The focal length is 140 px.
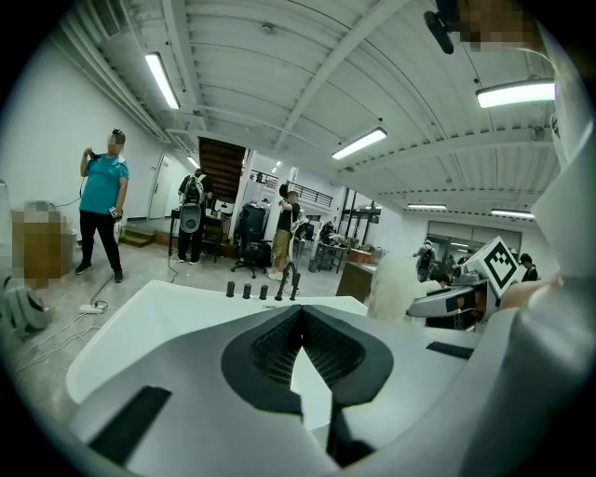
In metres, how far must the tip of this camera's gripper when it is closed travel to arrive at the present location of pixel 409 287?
0.149

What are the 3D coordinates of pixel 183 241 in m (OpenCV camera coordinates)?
(-1.957, 0.061, 1.975)

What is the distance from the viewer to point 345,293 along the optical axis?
1.689 m

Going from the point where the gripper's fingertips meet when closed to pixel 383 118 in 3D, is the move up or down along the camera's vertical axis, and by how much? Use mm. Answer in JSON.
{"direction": "up", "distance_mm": 1744}

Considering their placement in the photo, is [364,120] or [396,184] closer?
[364,120]

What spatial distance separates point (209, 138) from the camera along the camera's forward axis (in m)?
2.500

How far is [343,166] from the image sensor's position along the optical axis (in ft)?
10.913

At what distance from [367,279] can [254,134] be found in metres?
3.490

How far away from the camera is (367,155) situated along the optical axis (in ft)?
8.266

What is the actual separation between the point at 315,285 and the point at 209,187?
101.79 inches

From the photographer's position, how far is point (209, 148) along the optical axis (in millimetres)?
2901

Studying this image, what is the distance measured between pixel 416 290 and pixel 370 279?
145.3cm

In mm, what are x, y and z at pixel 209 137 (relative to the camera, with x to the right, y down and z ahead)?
(-2080, -2293, 2471)

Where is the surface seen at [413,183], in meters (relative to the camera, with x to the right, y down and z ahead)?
(2.853, -1.403, 2.902)

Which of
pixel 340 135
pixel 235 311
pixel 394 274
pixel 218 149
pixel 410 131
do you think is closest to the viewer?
pixel 394 274

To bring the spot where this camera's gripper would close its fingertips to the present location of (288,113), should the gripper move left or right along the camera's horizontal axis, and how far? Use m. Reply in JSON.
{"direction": "left", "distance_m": 0.213}

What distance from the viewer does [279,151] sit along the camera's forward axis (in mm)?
2994

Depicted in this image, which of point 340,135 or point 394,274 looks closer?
point 394,274

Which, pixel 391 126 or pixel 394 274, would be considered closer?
pixel 394 274

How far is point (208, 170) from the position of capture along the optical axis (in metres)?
3.437

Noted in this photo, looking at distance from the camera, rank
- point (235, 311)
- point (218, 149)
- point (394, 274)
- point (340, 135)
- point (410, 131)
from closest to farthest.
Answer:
1. point (394, 274)
2. point (235, 311)
3. point (410, 131)
4. point (340, 135)
5. point (218, 149)

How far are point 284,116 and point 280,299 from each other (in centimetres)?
272.4

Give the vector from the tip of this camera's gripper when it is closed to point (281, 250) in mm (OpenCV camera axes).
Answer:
(-347, 162, 2386)

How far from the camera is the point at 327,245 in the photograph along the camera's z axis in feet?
11.685

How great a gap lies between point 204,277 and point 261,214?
2.013 m

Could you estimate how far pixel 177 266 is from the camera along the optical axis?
179.2 cm

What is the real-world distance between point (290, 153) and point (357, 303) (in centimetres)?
335.6
